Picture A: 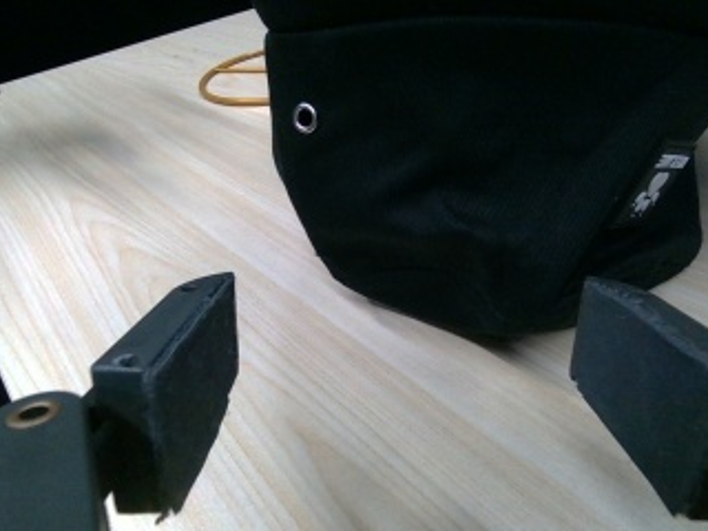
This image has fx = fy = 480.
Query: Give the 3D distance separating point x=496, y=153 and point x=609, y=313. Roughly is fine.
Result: ~6 centimeters
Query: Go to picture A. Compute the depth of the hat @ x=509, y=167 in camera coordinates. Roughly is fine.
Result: ~14 centimeters
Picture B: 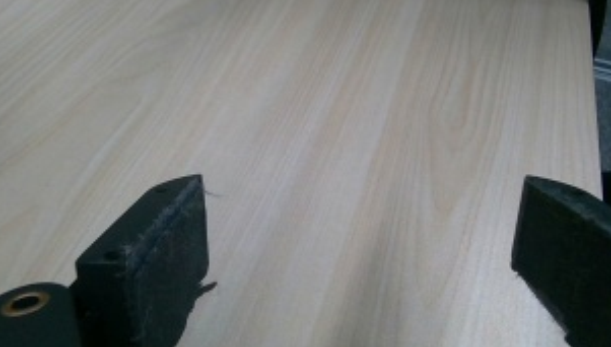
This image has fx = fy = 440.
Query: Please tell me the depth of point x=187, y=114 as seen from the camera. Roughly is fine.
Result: ~23 centimeters
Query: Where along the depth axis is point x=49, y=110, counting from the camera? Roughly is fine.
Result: ~23 centimeters
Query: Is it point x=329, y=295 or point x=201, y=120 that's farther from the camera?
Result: point x=201, y=120
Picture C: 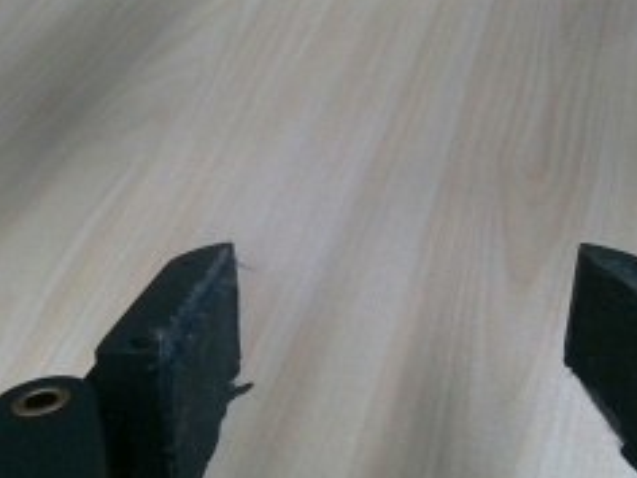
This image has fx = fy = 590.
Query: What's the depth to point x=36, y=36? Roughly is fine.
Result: ~31 centimeters
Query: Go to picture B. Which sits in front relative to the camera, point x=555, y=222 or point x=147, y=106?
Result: point x=555, y=222
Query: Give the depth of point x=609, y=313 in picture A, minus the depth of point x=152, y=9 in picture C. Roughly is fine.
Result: -23 centimeters
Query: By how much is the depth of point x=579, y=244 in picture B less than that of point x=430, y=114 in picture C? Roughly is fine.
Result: 18 centimeters
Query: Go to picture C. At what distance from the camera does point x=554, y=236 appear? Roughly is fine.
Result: ~21 centimeters
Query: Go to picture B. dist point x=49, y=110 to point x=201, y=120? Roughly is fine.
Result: ~8 centimeters
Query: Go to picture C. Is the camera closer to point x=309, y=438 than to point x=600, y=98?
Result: yes
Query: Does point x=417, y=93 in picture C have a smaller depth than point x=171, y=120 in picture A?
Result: yes
